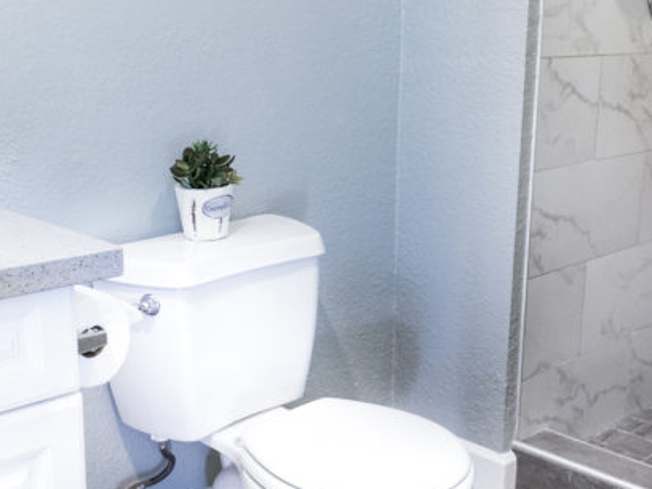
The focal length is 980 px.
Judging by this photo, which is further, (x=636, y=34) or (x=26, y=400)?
(x=636, y=34)

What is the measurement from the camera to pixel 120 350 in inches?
52.9

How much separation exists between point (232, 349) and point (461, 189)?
28.6 inches

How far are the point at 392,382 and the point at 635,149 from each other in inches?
33.3

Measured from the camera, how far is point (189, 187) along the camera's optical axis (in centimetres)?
186

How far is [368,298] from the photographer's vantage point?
2393 millimetres

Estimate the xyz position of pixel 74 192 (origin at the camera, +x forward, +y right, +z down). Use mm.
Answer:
(1814, -463, -95)

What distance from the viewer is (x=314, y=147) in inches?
86.2

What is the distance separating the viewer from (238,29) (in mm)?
1990

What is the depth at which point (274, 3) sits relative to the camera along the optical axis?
2033mm

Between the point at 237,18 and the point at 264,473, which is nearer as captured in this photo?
the point at 264,473

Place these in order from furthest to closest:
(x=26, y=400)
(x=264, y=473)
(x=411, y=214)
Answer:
(x=411, y=214), (x=264, y=473), (x=26, y=400)

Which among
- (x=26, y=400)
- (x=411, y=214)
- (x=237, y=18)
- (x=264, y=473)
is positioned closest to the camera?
(x=26, y=400)

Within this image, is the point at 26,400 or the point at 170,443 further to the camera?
the point at 170,443

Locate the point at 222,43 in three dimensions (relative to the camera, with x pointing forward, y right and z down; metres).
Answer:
(1.97, -0.21, -0.40)

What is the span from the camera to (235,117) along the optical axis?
79.8 inches

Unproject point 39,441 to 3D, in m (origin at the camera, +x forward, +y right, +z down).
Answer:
(1.21, -0.35, 0.24)

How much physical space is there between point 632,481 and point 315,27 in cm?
120

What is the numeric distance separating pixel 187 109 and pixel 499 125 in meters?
0.68

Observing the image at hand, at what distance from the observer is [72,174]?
1.80 metres

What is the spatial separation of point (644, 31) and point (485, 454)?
1.09 m

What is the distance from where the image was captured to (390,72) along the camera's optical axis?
2.30 meters

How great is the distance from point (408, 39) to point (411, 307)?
0.65 meters
